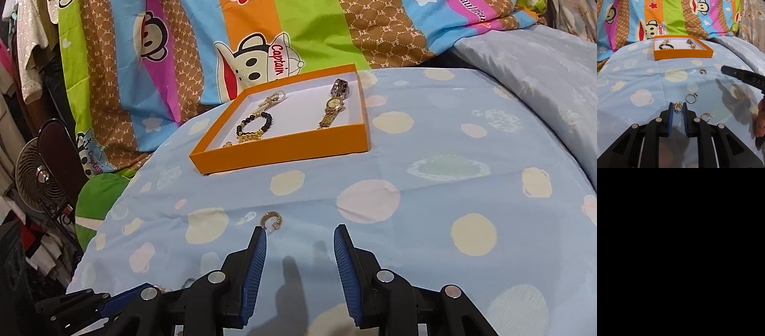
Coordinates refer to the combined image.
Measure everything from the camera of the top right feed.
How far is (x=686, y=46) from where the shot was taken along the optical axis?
0.329m

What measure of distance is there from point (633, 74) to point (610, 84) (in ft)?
0.244

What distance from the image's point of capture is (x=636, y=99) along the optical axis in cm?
13.5

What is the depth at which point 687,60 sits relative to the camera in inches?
9.38

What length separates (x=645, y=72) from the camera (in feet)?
0.616

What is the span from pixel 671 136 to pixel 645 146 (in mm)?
72

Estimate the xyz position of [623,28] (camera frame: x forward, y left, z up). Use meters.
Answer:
(0.333, 0.394, 0.388)

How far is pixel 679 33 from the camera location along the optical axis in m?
0.468

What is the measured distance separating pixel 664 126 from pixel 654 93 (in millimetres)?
91

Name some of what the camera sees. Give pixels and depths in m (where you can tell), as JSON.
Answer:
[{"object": "watch", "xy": [691, 44], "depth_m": 0.326}, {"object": "ornate ring", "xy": [677, 108]}, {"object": "hoop earring", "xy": [705, 116]}, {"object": "bedsheet", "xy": [626, 80], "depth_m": 0.164}, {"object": "tray", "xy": [683, 54], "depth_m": 0.239}, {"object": "stone-set ring", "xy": [691, 98]}]

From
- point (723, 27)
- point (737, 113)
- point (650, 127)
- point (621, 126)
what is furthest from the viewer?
point (723, 27)

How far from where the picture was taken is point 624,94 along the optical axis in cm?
13.8

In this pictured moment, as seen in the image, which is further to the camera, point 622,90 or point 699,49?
point 699,49

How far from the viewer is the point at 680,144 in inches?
3.64

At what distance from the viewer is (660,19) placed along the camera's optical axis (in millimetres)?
384

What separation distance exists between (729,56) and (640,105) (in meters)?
0.410

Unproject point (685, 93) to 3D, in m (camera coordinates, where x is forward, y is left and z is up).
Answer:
(0.156, -0.009, -0.019)

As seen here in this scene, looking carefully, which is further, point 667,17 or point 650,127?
point 667,17
